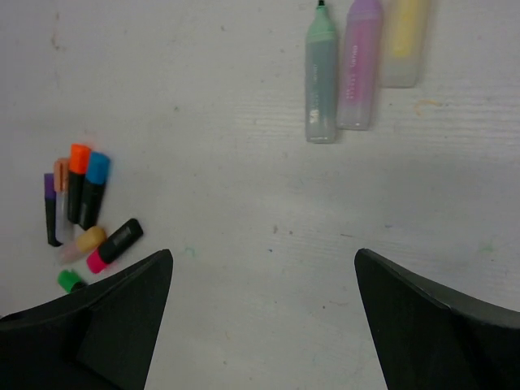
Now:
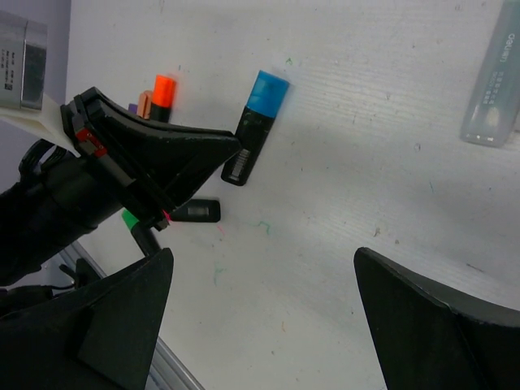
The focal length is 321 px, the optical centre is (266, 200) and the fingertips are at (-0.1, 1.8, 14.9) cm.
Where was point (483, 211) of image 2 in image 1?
[339, 191]
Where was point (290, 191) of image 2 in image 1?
[203, 214]
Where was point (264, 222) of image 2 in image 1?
[189, 247]
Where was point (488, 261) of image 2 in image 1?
[353, 227]
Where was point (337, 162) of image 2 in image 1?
[232, 181]
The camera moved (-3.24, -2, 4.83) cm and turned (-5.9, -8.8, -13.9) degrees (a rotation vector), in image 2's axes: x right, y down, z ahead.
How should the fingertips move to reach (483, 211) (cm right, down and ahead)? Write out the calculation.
In image 1: (339, 191)
Lens distortion: small
Corrected for the turn = (339, 191) rotated by (5.9, 8.8, 13.9) degrees = (397, 182)
Disparity in x = 397 - 483 = -86 px
Pixels from centre = 397 - 266 = 131 px
Depth = (focal length * move right - pixels from centre * move ahead) / disparity = (321 * (-3.24) - 131 * 4.83) / (-86) = (-1040.04 - 632.73) / (-86) = -1672.77 / (-86) = 19.5 cm
Right of the camera: about 13.4 cm
Down from the camera: about 0.7 cm
From the fingertips = (right, down, depth) - fingertips = (13.4, 0.7, 19.5) - (-0.1, 1.8, 14.9) = (13.5, -1.1, 4.6) cm
Is that point where the fingertips would close? no
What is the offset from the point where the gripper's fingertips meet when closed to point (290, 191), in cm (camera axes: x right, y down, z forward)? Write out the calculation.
In image 1: (203, 214)
Lens distortion: small
Corrected for the turn = (203, 214) rotated by (5.9, 8.8, 13.9) degrees = (255, 172)
Disparity in x = 255 - 290 = -35 px
Pixels from centre = 255 - 266 = -11 px
Depth = (focal length * move right - pixels from centre * move ahead) / disparity = (321 * (-3.24) - (-11) * 4.83) / (-35) = (-1040.04 - (-53.13)) / (-35) = -986.91 / (-35) = 28.2 cm
Right of the camera = (x - centre x) * depth / focal length = (290 - 266) * 28.2 / 321 = 2.1 cm
Down from the camera = (y - centre y) * depth / focal length = (191 - 200) * 28.2 / 321 = -0.8 cm
From the fingertips = (right, down, depth) - fingertips = (2.1, -0.8, 28.2) - (-0.1, 1.8, 14.9) = (2.2, -2.6, 13.3) cm
Is that point where the fingertips would close? no
